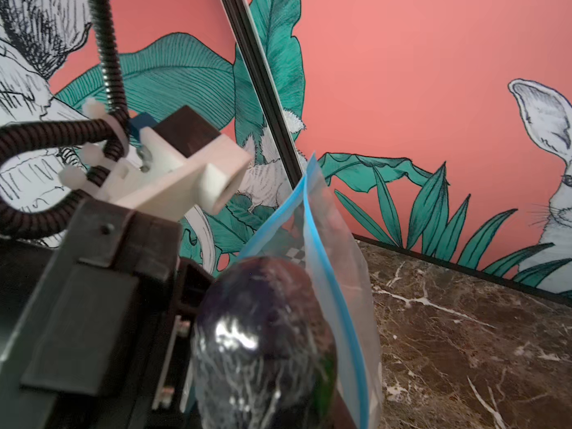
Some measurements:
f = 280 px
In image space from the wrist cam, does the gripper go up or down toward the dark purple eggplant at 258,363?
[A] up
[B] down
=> A
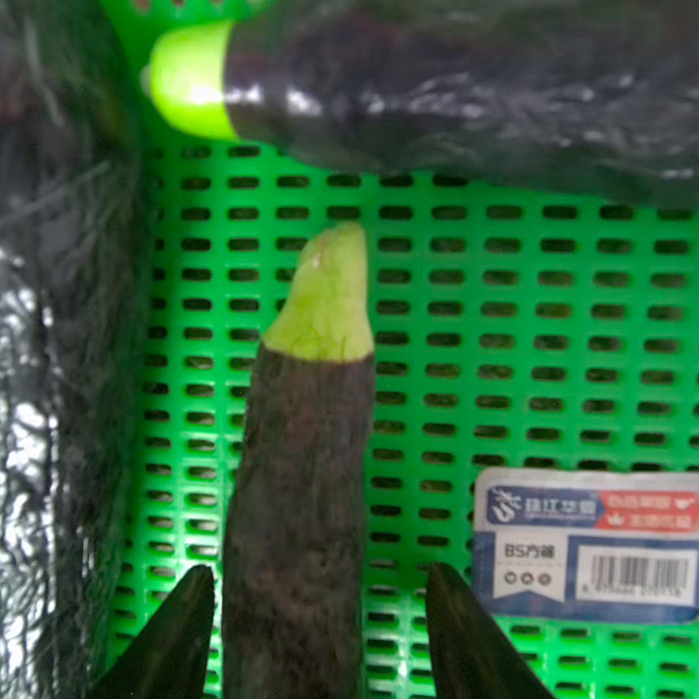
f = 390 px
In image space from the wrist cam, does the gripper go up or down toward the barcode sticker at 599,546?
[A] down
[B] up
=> B
